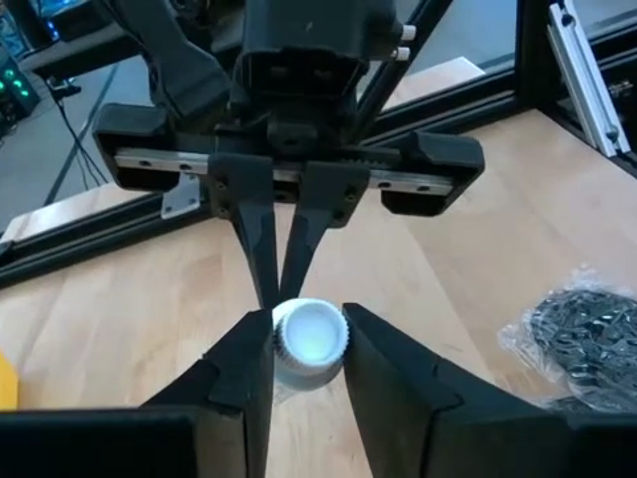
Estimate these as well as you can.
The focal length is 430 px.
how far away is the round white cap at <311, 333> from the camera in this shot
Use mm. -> 97 millimeters.
